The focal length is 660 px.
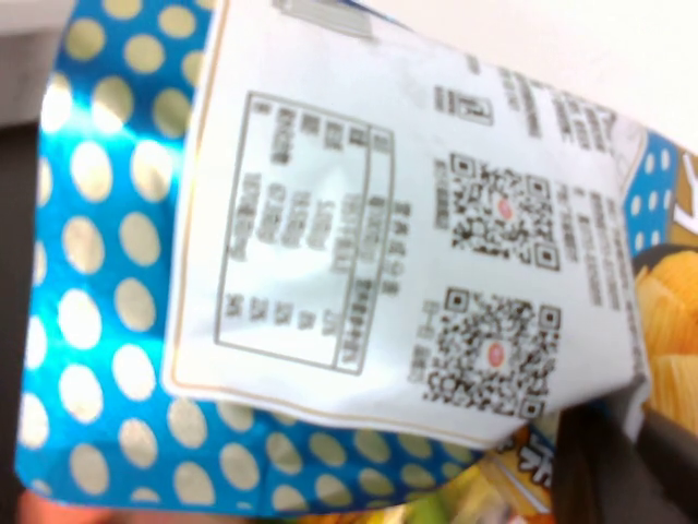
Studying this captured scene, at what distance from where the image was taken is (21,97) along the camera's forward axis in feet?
2.545

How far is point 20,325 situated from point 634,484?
46.6 centimetres

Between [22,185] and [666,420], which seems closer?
[666,420]

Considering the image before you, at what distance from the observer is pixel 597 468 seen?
93mm

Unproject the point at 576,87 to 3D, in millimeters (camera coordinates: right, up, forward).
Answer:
(120, 99, 347)

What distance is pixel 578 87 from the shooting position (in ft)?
1.138

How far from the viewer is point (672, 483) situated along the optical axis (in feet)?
0.294

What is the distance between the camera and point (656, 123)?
1.076 ft

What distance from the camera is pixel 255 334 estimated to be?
8.4cm

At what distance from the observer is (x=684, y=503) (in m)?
0.084

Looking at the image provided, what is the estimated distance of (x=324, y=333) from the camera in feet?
0.277

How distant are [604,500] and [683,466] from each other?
0.017 metres

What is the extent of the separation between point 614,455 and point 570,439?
1.3cm

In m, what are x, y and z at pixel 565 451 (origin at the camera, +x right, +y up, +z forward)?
(0.036, -0.028, 0.109)

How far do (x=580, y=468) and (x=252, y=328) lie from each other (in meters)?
0.055
